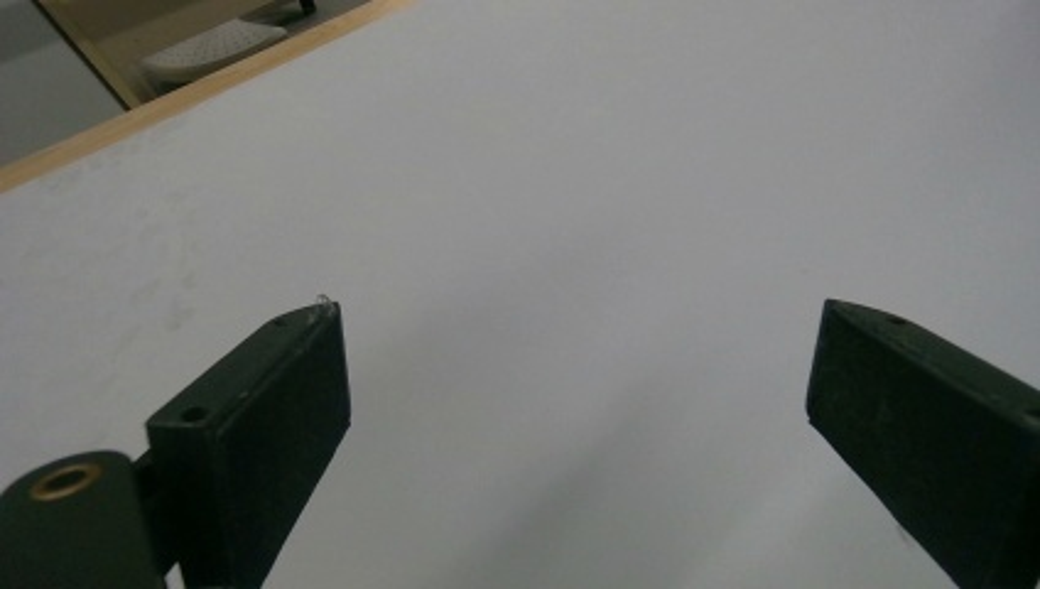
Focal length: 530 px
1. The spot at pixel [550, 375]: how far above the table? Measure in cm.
0.0 centimetres
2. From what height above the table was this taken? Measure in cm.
15.9 centimetres
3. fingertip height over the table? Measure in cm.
6.5 centimetres
